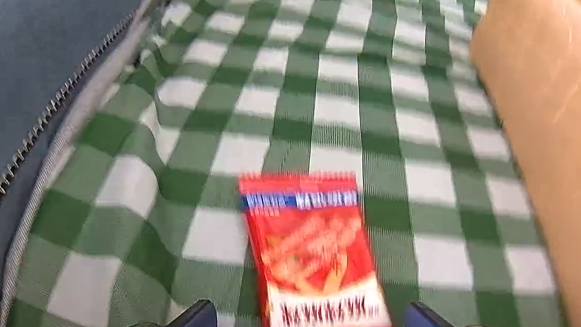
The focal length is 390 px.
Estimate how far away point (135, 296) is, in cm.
15.2
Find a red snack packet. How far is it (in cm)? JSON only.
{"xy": [323, 299], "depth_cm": 17.0}
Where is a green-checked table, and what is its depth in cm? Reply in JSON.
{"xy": [282, 100], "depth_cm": 27.4}
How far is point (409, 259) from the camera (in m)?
0.206
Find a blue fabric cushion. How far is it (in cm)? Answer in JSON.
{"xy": [11, 21], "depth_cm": 13.4}
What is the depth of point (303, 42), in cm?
32.9
